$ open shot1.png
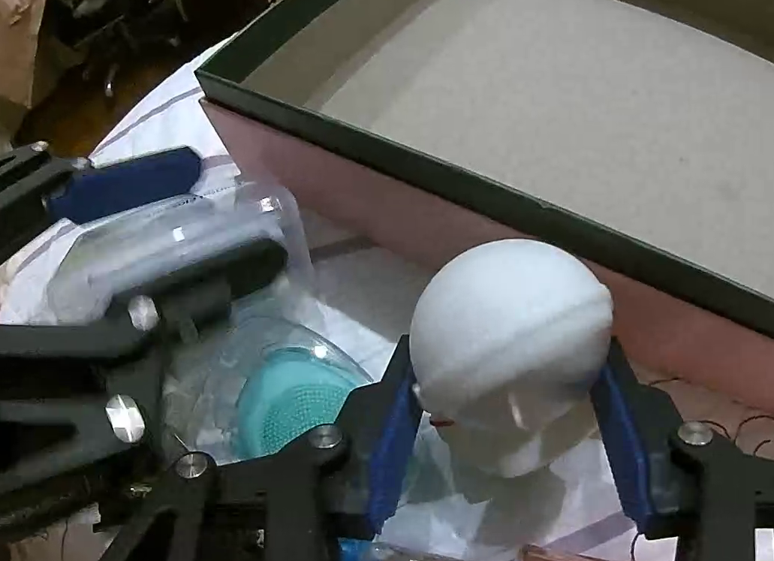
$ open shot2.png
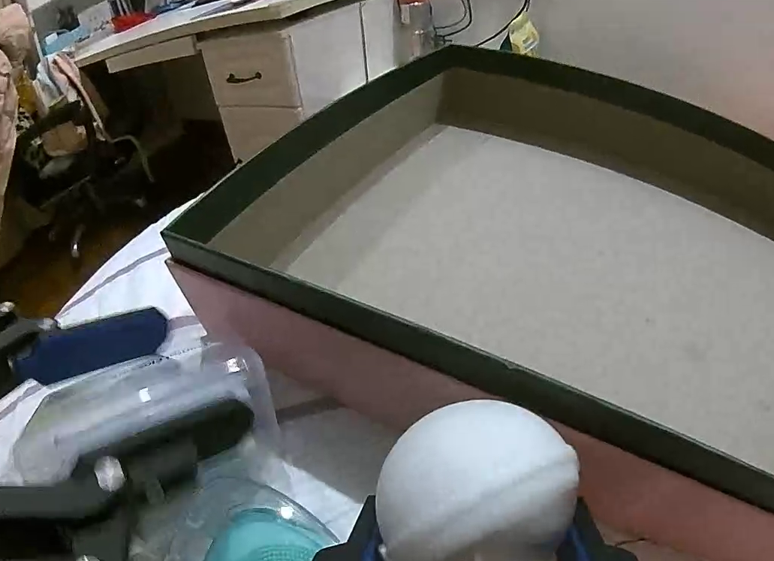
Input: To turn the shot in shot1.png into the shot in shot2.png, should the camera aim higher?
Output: Yes
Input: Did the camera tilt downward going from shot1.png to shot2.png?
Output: No
